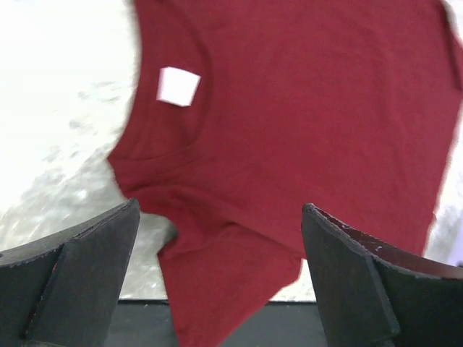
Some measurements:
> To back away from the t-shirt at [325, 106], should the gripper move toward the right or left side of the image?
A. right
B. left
B
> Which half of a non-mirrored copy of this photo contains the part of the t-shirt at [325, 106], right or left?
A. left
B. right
B
